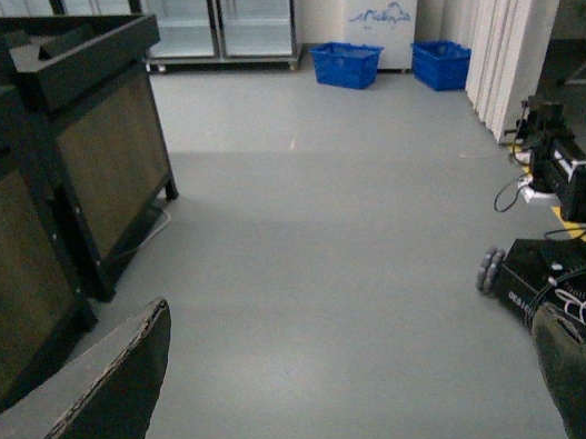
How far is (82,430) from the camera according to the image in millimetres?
71

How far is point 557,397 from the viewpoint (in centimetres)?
8.8

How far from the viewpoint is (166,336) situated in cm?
9.9

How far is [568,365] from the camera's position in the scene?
8.4 cm

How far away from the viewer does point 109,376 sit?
7.6 centimetres

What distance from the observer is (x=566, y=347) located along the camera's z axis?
85 millimetres

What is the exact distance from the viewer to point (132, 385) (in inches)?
3.30

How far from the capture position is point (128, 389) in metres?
0.083

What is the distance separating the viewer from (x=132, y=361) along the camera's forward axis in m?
0.083
